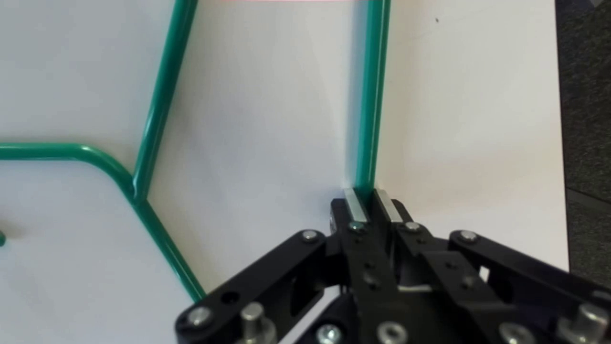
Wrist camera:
the point at x=139, y=145 camera range (cm):
16.5
range the point at x=203, y=163 to the point at x=139, y=145 (cm):
3.3
nearer the camera, the point at x=599, y=147 or the point at x=68, y=262:
point at x=68, y=262
sensor-to-point at x=203, y=163 distance (cm):
16.6
the point at x=97, y=167 range from camera (cm):
17.1
